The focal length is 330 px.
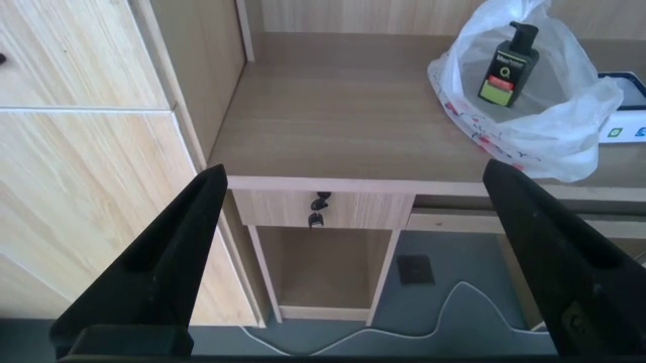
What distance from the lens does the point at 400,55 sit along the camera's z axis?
687mm

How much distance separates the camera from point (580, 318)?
0.258 feet

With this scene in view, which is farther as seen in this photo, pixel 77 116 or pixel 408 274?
pixel 408 274

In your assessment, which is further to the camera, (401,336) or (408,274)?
(408,274)

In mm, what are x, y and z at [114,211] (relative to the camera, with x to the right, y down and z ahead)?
(-343, 29, 543)

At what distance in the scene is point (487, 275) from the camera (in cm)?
110.0

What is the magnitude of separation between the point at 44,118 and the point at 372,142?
0.438 metres

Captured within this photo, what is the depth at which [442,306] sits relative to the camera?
1.047 metres

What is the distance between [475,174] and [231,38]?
46.7 centimetres

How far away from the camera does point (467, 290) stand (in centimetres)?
107.3

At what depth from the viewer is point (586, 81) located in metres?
0.498

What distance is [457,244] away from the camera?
3.825 feet

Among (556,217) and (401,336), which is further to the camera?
(401,336)

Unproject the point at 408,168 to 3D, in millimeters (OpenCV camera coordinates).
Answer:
(127, -36, 488)

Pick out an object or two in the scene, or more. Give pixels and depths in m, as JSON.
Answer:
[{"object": "bag", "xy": [545, 121], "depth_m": 0.414}, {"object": "cabinet", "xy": [90, 182], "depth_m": 0.488}]

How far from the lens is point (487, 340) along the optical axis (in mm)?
991

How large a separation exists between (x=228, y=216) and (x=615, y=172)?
24.22 inches

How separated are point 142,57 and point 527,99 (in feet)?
2.011
